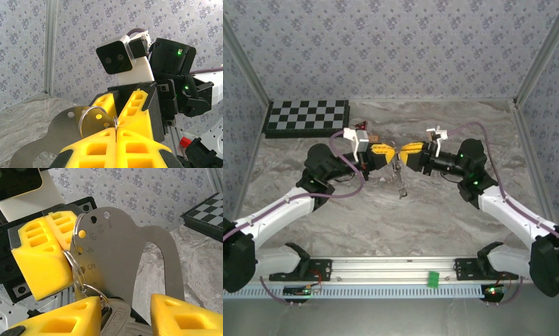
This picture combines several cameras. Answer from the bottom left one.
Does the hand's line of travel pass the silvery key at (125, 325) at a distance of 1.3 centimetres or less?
Nope
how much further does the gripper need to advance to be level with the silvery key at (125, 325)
12 millimetres
